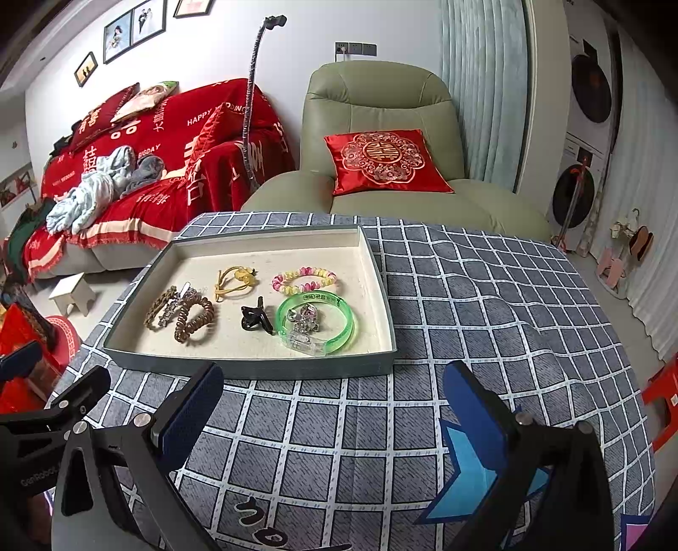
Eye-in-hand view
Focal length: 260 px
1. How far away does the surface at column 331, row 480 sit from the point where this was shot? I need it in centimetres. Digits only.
14.8
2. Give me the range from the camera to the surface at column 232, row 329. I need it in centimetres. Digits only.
25.2
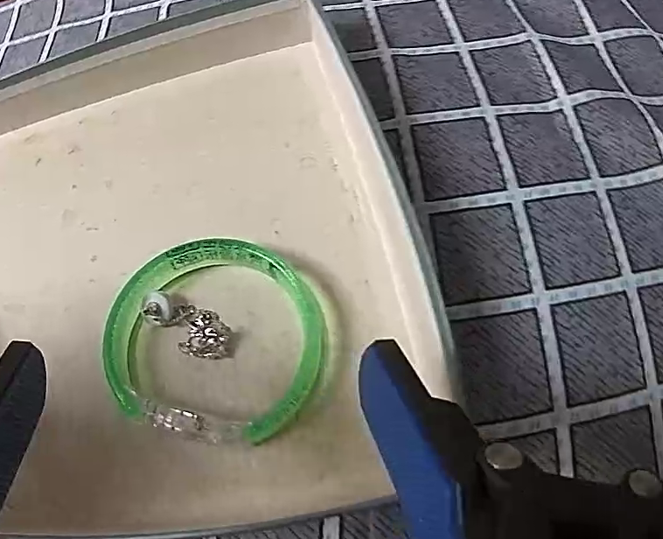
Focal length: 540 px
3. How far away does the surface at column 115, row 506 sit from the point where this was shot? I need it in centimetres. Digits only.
16.1
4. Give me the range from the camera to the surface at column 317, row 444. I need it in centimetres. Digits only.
16.9
